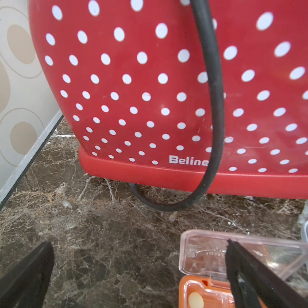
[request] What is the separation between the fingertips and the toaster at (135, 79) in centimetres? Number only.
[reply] 9.6
